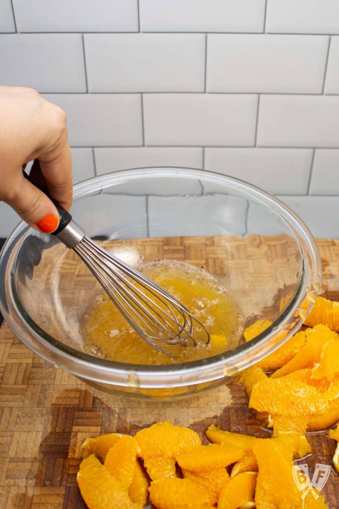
Looking at the peeled orange slice at <287, 397>, how wide is it? Answer in centimeters.
It's about 3 cm across.
How much is the distance from the metal whisk at <132, 291> to the whisk handle at <65, 221>? Answer in centimeters.
15 cm
How wide does the hand have to open to take the whisk handle at <65, 221>? Answer in centimeters.
About 2 cm across.
How long is the white subway tile at <265, 63> in actual size? Answer in centimeters.
around 13 cm
The white subway tile at <265, 63> or the whisk handle at <65, 221>, which one's closer?
Closer: the whisk handle
